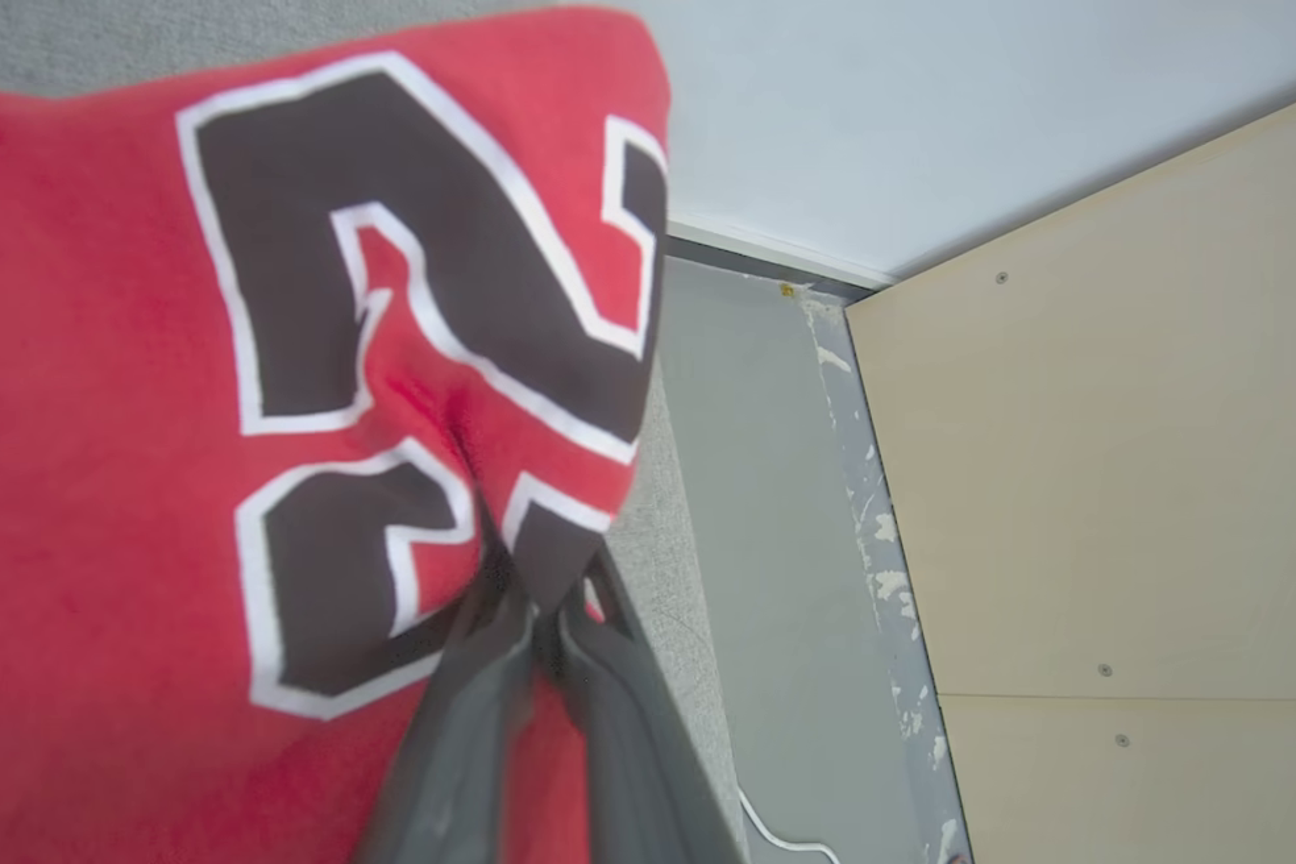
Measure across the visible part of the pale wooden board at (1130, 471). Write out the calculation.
Real size ≈ 59.1 cm
Edge pixels: (1130, 181), (1130, 694)
Size in the image = 694 - 181 = 513 px
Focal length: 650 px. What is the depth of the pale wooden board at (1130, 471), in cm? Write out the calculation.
Distance = focal length × real size / size in the image = 650 × 59.1 / 513 = 74.9 cm
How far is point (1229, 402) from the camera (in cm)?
65.7
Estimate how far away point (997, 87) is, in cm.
56.9
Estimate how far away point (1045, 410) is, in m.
0.794
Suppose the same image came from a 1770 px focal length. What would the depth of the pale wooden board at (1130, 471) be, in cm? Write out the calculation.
Distance = focal length × real size / size in the image = 1770 × 59.1 / 513 = 203.9 cm
